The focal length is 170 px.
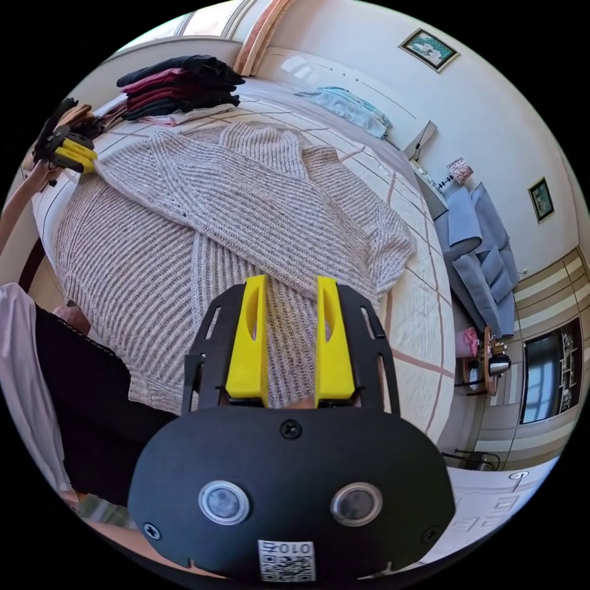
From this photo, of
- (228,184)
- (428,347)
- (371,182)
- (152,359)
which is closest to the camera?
(152,359)

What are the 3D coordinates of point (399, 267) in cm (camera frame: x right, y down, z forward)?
(18.5, -5.9, 26.7)

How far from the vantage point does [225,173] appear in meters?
0.179

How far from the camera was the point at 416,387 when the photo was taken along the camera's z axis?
0.218 metres

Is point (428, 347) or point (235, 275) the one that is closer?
point (235, 275)

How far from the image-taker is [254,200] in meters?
0.178

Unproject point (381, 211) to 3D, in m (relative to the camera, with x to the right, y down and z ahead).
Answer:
(0.206, -0.209, 0.345)

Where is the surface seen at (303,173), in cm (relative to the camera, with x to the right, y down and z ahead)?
(1.4, -21.2, 24.1)

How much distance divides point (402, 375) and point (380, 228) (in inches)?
10.58

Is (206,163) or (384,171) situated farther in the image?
(384,171)

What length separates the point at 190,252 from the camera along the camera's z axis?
0.539 feet

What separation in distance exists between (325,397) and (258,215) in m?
0.184

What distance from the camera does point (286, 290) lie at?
174 mm

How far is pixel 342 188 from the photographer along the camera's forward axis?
0.312 meters

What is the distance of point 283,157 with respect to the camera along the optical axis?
25.8cm

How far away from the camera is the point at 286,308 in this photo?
16.8 centimetres

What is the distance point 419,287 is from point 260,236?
33.6 centimetres

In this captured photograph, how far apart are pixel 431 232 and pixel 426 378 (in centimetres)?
54.7

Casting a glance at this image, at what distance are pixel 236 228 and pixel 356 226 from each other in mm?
191

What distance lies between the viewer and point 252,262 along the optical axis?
164 mm

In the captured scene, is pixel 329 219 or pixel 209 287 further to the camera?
pixel 329 219

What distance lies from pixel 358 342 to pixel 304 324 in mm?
95

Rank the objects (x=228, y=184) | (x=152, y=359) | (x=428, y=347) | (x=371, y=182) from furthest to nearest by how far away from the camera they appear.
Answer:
1. (x=371, y=182)
2. (x=428, y=347)
3. (x=228, y=184)
4. (x=152, y=359)
